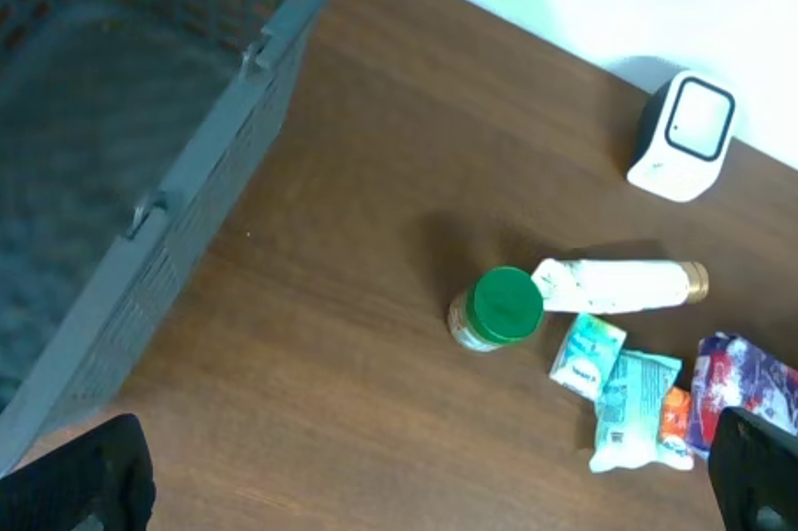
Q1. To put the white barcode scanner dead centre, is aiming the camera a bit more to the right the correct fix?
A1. yes

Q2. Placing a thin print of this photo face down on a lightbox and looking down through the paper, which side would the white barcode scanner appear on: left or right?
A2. left

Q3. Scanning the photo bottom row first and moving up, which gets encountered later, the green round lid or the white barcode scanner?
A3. the white barcode scanner

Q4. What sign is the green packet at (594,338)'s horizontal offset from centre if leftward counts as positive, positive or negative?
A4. negative

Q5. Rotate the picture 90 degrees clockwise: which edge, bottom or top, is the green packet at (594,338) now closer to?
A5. bottom

